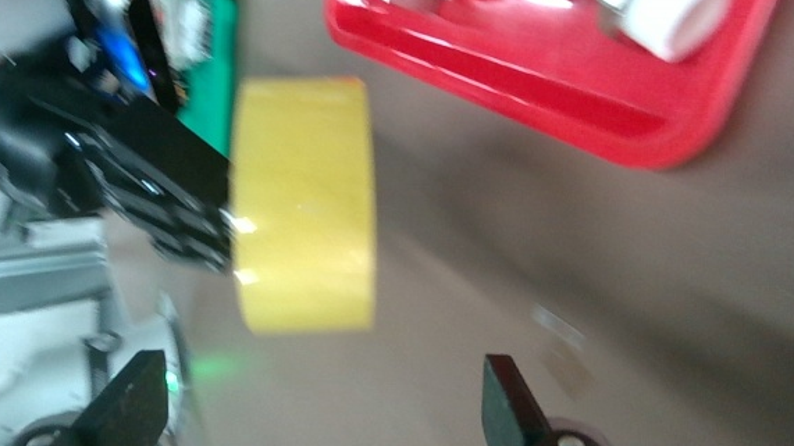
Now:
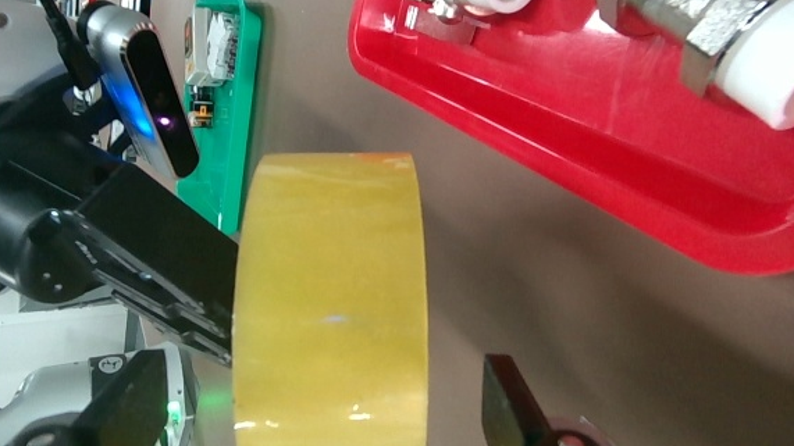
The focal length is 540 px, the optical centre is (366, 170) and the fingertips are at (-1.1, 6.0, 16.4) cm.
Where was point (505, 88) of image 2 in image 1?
[465, 47]
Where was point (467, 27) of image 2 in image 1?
out of view
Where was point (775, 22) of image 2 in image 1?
out of view
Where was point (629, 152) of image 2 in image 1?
[567, 91]
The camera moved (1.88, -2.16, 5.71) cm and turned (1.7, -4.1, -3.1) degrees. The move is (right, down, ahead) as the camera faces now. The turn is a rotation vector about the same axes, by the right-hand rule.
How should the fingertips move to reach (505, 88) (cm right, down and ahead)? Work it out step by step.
In image 1: (465, 47)
Lens distortion: small
Without the rotation = (465, 47) rotated by (-1.7, 4.1, 3.1) degrees = (511, 69)
Shift in y = 69 − 88 = -19 px
Pixels from centre = 69 − 170 = -101 px
Depth = (focal length × move down − pixels from centre × move ahead) ÷ shift = (540 × (-2.16) − (-101) × 5.71) ÷ (-19) = (-1166.4 − (-576.71)) ÷ (-19) = -589.69 ÷ (-19) = 31.0 cm
Right of the camera = (x − centre x) × depth ÷ focal length = (505 − 366) × 31.0 ÷ 540 = 8.0 cm
Down from the camera = (y − centre y) × depth ÷ focal length = (88 − 170) × 31.0 ÷ 540 = -4.7 cm
Offset = (right, down, depth) − fingertips = (8.0, -4.7, 31.0) − (-1.1, 6.0, 16.4) = (9.1, -10.7, 14.6) cm
Between the fingers? no
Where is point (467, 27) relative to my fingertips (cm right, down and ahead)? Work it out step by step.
In image 1: out of view, so can't triangulate
Depth by eye ≈ 33.5 cm
Right of the camera = (x − centre x) × depth ÷ focal length = (467 − 366) × 33.5 ÷ 540 = 6.3 cm
Down from the camera = (y − centre y) × depth ÷ focal length = (27 − 170) × 33.5 ÷ 540 = -8.9 cm
Offset = (right, down, depth) − fingertips = (6.3, -8.9, 33.5) − (-1.1, 6.0, 16.4) = (7.4, -14.9, 17.1) cm
Between the fingers? no
